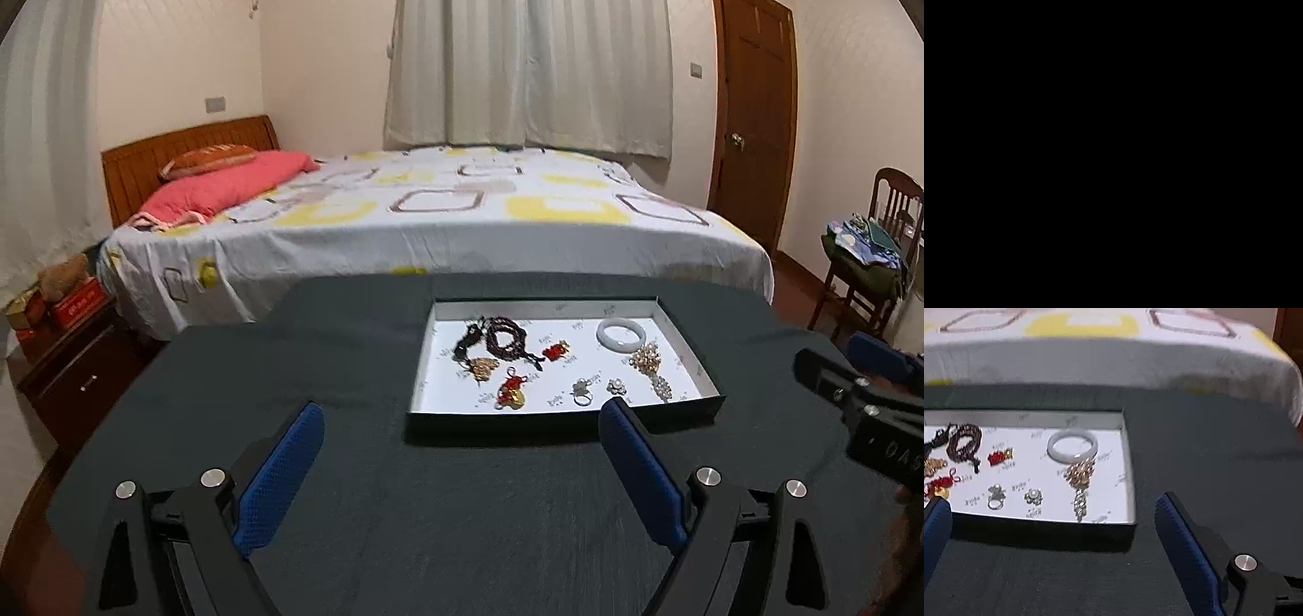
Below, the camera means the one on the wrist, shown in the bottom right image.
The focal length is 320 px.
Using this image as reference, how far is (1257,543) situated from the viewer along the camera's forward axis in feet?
1.041

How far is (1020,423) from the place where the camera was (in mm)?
453

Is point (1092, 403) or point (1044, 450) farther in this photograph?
point (1092, 403)

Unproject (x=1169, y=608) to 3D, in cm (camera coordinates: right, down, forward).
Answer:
(5.5, 13.3, 26.2)

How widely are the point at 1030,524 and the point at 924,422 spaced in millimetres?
298

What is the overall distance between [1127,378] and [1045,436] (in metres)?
0.251

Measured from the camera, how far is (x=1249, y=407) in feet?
1.884

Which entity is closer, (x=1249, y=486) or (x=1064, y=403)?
(x=1249, y=486)

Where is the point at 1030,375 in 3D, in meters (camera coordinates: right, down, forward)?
(-0.171, -0.177, 0.617)

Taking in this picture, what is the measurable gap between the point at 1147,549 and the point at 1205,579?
0.237 meters

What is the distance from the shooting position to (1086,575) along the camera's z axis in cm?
28.6

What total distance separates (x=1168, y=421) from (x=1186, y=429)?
0.036m

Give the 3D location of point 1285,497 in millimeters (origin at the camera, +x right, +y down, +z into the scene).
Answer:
(229, 53, 371)

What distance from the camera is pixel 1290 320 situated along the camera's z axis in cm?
184.0

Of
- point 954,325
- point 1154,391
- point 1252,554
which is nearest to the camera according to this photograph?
point 1252,554

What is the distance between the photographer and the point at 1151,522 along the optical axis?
1.117 ft

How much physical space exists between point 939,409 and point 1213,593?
0.480 meters

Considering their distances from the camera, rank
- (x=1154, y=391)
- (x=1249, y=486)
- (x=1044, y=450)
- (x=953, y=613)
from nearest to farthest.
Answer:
1. (x=953, y=613)
2. (x=1249, y=486)
3. (x=1044, y=450)
4. (x=1154, y=391)

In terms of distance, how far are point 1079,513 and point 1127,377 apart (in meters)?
0.362

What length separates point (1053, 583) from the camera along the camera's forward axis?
0.275m

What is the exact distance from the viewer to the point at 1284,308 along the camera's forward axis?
1.782m

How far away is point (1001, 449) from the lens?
416mm

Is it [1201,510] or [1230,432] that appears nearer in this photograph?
[1201,510]
